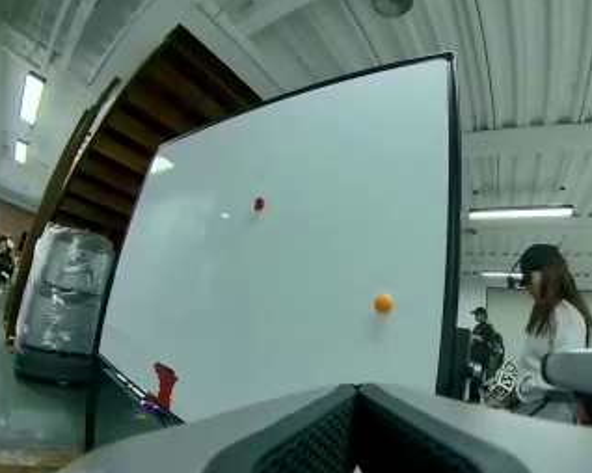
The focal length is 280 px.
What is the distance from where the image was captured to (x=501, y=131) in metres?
1.82

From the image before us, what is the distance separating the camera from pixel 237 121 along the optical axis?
32.97 inches

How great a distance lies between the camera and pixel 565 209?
1.97 metres

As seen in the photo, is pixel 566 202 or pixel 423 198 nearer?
pixel 423 198

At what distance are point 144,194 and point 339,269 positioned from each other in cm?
94.6

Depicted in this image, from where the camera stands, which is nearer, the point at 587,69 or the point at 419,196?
the point at 419,196

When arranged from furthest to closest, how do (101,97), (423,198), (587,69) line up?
(101,97) → (587,69) → (423,198)

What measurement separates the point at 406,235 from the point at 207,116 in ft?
7.12

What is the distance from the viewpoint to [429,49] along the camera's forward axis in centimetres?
146.9

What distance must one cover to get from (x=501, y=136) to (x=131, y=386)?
268.8 centimetres

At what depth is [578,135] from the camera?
1.44 meters

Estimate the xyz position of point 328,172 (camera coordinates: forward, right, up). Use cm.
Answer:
(55.5, 6.4, 13.0)

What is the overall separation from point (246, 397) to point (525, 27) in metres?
2.14

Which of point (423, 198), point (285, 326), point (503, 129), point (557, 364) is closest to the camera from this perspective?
point (557, 364)

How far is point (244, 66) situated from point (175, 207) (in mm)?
1329

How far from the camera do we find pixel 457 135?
0.42 meters

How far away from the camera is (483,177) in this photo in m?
2.54

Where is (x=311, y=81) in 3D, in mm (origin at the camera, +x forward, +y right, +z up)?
(2010, 93, 1197)

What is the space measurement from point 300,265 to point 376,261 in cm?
15.0

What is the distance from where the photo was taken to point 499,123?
72.00 inches

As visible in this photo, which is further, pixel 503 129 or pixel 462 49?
pixel 503 129

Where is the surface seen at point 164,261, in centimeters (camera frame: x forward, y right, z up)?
(81.9, -39.1, -7.3)

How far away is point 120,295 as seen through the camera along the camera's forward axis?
949 mm
